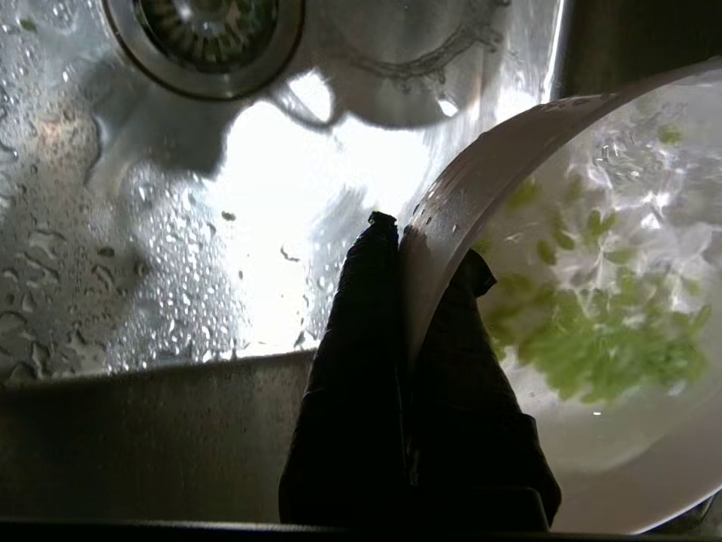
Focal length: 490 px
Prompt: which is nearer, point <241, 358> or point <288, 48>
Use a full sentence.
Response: In the depth comparison of point <241, 358> and point <288, 48>, the closer one is point <288, 48>.

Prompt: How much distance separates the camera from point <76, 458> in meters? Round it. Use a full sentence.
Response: The estimated depth of point <76, 458> from the camera is 0.37 meters.

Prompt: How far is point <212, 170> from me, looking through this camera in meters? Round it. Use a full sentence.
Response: The distance from the camera to point <212, 170> is 0.35 meters.

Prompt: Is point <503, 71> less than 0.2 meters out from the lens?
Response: No.

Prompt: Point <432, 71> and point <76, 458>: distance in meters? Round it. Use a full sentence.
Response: distance from point <432, 71> to point <76, 458> is roughly 0.39 meters

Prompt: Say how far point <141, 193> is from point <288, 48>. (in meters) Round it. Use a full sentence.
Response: From point <141, 193> to point <288, 48> it is 0.14 meters.

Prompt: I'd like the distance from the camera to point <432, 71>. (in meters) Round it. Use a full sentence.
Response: Point <432, 71> appears at a camera distance of 0.35 meters.

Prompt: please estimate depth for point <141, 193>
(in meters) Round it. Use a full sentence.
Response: The range from the camera to point <141, 193> is 0.34 meters.

